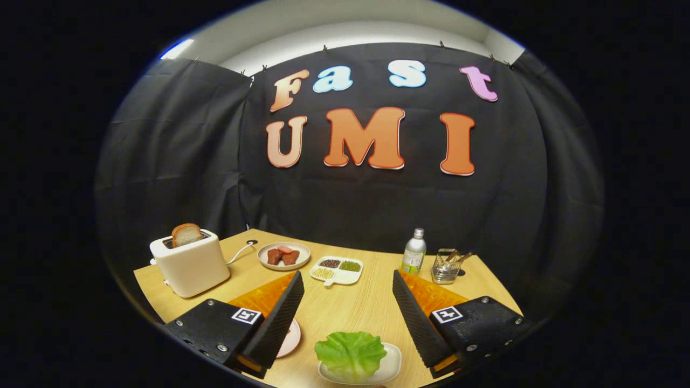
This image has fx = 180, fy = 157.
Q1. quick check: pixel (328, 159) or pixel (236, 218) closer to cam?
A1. pixel (328, 159)

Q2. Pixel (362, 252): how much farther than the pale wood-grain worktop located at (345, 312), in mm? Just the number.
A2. 326

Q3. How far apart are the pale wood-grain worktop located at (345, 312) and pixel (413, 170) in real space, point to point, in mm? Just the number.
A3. 617

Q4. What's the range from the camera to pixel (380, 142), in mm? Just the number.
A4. 699

